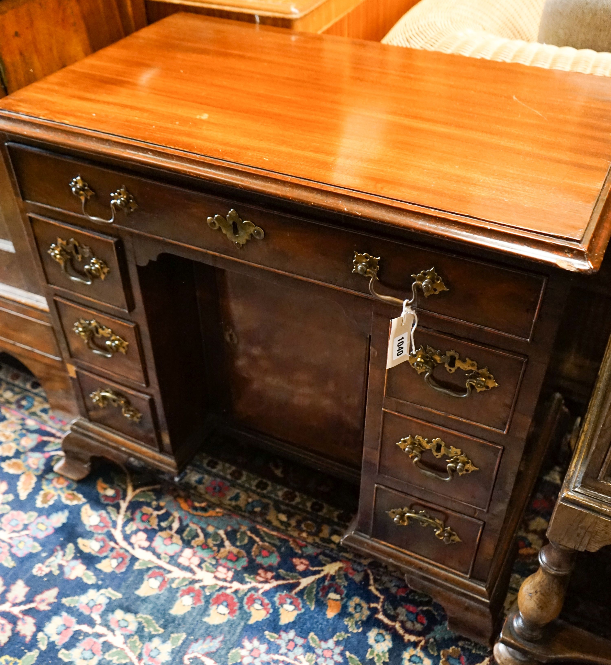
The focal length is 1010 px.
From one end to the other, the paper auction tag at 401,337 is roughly 0.09 m.
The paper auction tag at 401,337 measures 0.03 m across.
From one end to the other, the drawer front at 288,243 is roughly 0.70 m.
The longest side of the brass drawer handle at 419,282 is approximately 0.12 m.
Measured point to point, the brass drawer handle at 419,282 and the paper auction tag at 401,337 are 0.09 m apart.
